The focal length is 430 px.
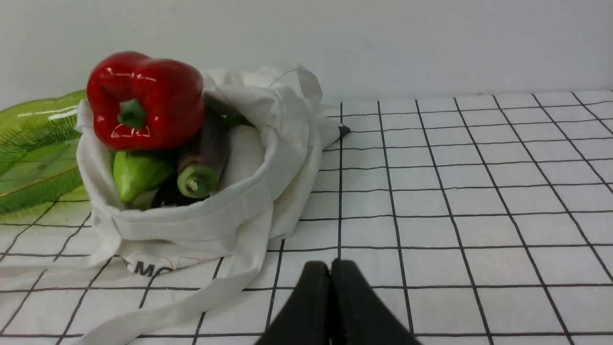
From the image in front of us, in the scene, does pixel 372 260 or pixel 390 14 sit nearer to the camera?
pixel 372 260

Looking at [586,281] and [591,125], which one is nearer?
[586,281]

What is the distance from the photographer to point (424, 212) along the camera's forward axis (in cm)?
37.1

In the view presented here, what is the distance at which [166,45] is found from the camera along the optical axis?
52.5 cm

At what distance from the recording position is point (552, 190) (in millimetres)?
392

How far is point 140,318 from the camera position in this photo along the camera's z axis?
0.29m

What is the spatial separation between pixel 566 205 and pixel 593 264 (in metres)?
0.07

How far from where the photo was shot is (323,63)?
20.90 inches

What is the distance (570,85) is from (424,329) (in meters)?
0.43

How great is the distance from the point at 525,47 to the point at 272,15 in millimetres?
304

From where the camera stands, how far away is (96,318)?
0.997ft

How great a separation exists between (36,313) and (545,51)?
1.907ft

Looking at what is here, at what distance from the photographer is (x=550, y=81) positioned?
1.804ft

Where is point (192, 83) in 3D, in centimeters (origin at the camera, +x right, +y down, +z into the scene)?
(-8.5, -7.0, 32.8)

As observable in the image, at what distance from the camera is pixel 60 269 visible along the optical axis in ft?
1.12

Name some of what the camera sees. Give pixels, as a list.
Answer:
- bag [268,158]

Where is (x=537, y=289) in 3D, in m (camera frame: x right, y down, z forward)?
(0.160, 0.078, 0.301)
